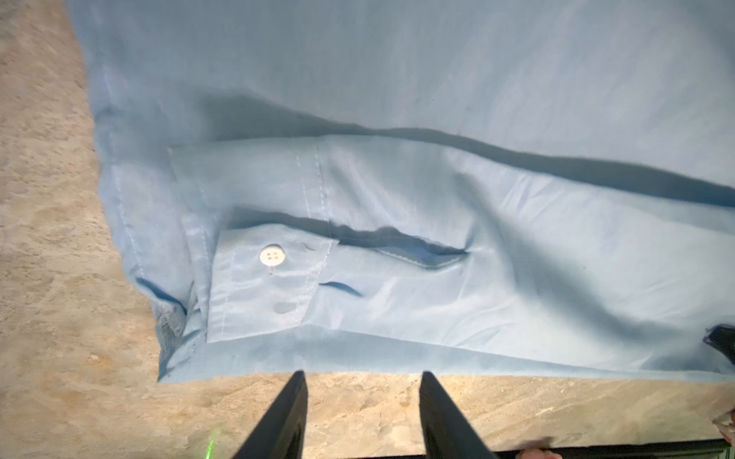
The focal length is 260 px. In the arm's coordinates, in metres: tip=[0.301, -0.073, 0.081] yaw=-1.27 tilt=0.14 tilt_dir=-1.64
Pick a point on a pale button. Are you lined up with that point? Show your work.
Pale button: at (271, 255)
Spot straight below the gripper: (347, 284)
Offset right in the image ≈ -0.034 m
Offset up in the image ≈ 0.026 m
Image right, in the arm's axes = (cos(yaw), sin(yaw)) = (cos(-1.27), sin(-1.27)) = (0.296, -0.955)
Image up, in the arm's axes = (-sin(yaw), cos(yaw)) = (0.955, 0.296)
Move = offset right × image right + offset up × image up = -0.034 × (0.296, -0.955) + 0.026 × (0.955, 0.296) = (0.015, 0.040) m
New position = tip + move = (0.301, -0.073) + (0.015, 0.040) = (0.316, -0.033) m
Length of the move = √(0.015² + 0.040²) = 0.043 m
Lined up (within 0.02 m)? 0.043 ≥ 0.02, so no
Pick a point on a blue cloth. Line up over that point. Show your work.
Blue cloth: at (478, 161)
Spot straight below the gripper: (347, 284)
Offset right in the image ≈ 0.069 m
Offset up in the image ≈ 0.057 m
Image right, in the arm's axes = (cos(yaw), sin(yaw)) = (cos(-1.27), sin(-1.27)) = (0.296, -0.955)
Image up, in the arm's axes = (-sin(yaw), cos(yaw)) = (0.955, 0.296)
Move = offset right × image right + offset up × image up = 0.069 × (0.296, -0.955) + 0.057 × (0.955, 0.296) = (0.075, -0.049) m
New position = tip + move = (0.301, -0.073) + (0.075, -0.049) = (0.376, -0.122) m
Length of the move = √(0.075² + (-0.049)²) = 0.090 m
Lined up already (within 0.02 m)? 0.090 ≥ 0.02, so no
